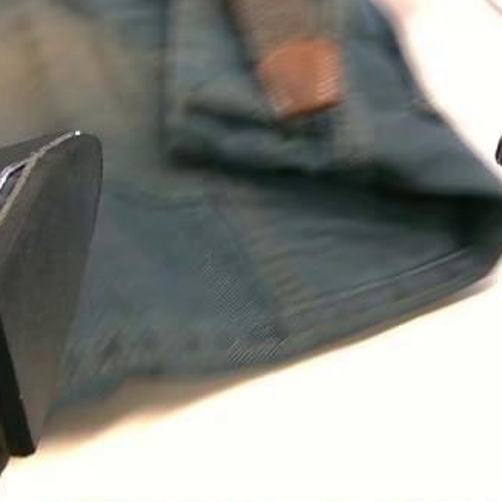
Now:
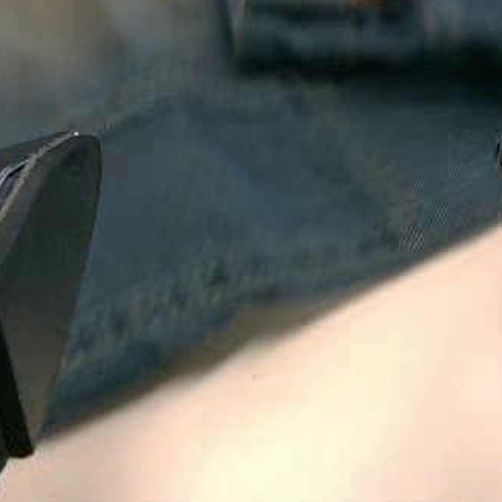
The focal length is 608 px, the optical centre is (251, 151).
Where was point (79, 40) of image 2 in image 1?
[26, 114]
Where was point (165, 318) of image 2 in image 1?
[54, 381]
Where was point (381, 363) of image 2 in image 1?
[252, 448]
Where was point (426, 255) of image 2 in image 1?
[309, 352]
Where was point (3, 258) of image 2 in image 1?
on the gripper
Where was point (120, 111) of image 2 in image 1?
hidden
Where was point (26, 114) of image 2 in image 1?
out of view
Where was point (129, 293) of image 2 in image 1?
hidden
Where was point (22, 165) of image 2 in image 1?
on the gripper
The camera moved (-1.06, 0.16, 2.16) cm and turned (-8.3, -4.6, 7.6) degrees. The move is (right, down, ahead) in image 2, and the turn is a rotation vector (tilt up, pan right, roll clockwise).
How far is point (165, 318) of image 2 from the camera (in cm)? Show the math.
Match in image 1: (54, 381)
Lens distortion: small
Without the rotation = (54, 381) rotated by (8.3, 4.6, -7.6) degrees = (138, 301)
Parallax in x = 138 - 165 = -27 px
Pixels from centre = 138 - 251 = -113 px
Depth = (focal length * move right - pixels from centre * move ahead) / parallax = (608 * (-1.06) - (-113) * 2.16) / (-27) = (-644.48 - (-244.08)) / (-27) = -400.4 / (-27) = 14.8 cm
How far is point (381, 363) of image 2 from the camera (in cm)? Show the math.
Match in image 1: (252, 448)
Lens distortion: small
Without the rotation = (252, 448) rotated by (8.3, 4.6, -7.6) degrees = (331, 341)
Parallax in x = 331 - 381 = -50 px
Pixels from centre = 331 - 251 = 80 px
Depth = (focal length * move right - pixels from centre * move ahead) / parallax = (608 * (-1.06) - 80 * 2.16) / (-50) = (-644.48 - 172.8) / (-50) = -817.28 / (-50) = 16.3 cm
